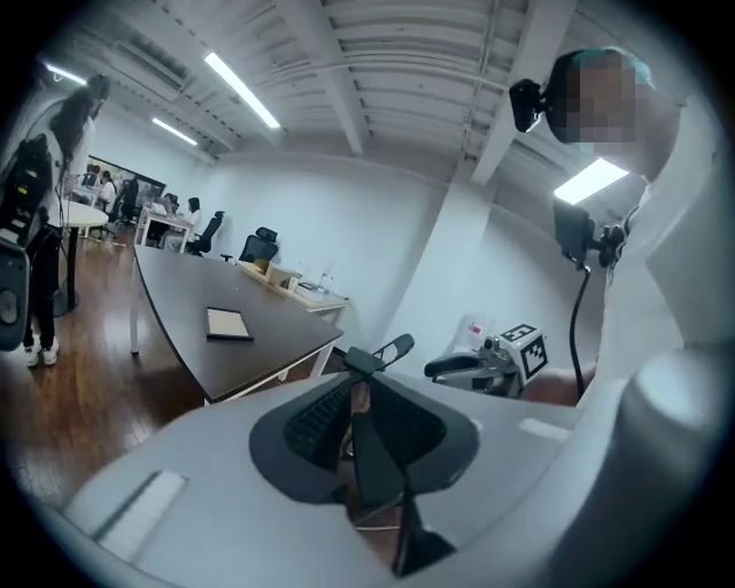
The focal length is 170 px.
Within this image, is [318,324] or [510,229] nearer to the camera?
[318,324]

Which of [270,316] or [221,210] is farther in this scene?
[221,210]

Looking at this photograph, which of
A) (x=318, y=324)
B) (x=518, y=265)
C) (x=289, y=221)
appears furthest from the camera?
(x=289, y=221)

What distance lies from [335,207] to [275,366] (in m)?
2.093

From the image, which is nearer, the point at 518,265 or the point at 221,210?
the point at 518,265

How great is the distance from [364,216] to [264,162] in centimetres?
226.8

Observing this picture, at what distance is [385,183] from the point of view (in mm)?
1927

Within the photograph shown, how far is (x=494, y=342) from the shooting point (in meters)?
0.248

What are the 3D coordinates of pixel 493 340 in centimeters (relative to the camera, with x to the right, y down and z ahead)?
(21.6, 8.4, 25.2)

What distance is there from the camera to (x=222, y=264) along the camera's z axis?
1.070 metres

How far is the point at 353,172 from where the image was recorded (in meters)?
2.018

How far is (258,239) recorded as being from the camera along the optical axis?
7.100 feet

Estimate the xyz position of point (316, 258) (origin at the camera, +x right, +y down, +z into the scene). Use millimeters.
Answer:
(-635, -414, 2143)

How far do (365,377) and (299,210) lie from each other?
7.297 ft

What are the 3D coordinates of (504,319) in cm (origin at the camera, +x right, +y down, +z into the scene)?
(155.7, 32.1, 164.2)

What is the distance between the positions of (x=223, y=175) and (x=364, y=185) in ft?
10.947

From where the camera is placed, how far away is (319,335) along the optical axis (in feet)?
2.571

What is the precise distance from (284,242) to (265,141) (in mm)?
2273

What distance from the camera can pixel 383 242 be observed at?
1.947m

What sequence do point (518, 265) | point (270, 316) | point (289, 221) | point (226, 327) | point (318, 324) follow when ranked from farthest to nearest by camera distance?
point (289, 221)
point (518, 265)
point (318, 324)
point (270, 316)
point (226, 327)

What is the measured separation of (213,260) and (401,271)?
1766mm

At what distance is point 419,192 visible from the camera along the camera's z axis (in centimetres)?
183.9

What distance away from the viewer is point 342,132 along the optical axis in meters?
1.955
